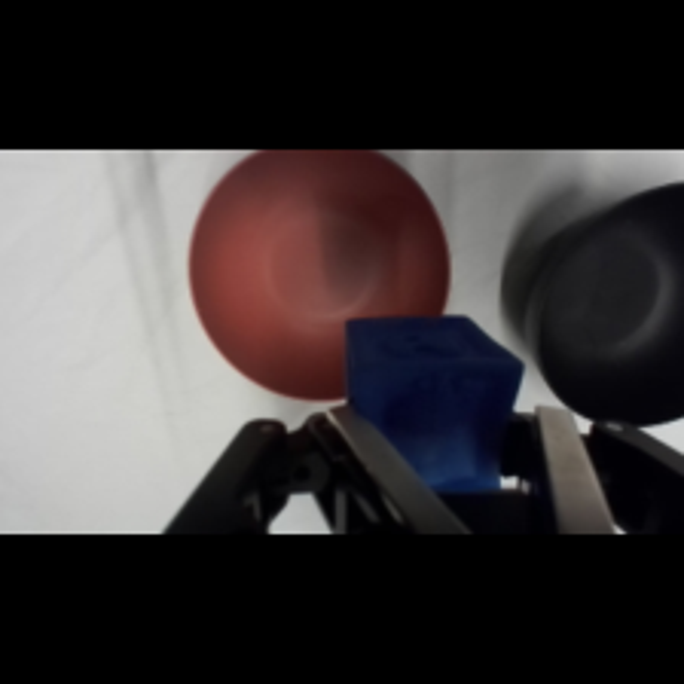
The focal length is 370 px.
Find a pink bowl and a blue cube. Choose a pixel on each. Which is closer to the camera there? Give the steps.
Pink bowl: pixel (291, 248), depth ~ 29.2 cm
Blue cube: pixel (444, 392), depth ~ 11.7 cm
Depths: 11.7 < 29.2
Answer: blue cube
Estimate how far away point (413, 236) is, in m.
0.265
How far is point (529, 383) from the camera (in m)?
0.338
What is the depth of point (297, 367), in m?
0.291
